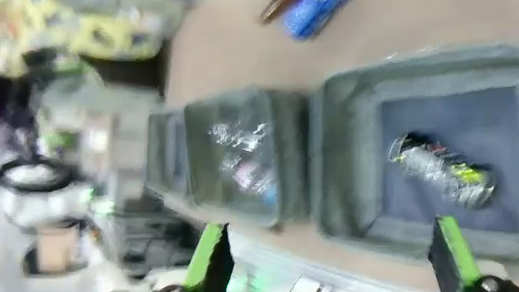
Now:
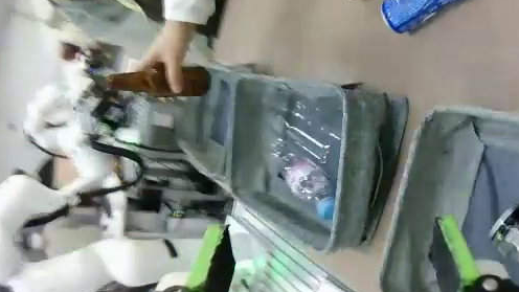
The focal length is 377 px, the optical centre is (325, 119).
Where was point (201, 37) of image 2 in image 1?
[152, 90]
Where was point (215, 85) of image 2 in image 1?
[170, 130]
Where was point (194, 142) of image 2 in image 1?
[160, 182]
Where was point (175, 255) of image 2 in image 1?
hidden
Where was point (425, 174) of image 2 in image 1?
[335, 132]
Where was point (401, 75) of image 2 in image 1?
[311, 72]
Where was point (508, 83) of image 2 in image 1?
[387, 50]
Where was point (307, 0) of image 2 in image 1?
[233, 36]
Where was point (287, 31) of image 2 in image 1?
[222, 66]
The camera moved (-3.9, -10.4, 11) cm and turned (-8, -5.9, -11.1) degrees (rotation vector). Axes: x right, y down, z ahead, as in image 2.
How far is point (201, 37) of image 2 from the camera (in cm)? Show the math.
In image 1: (152, 90)
Lens distortion: too large to triangulate
Depth ≈ 118.3 cm
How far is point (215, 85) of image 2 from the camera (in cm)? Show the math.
In image 1: (170, 130)
Lens distortion: too large to triangulate
Depth ≈ 94.3 cm
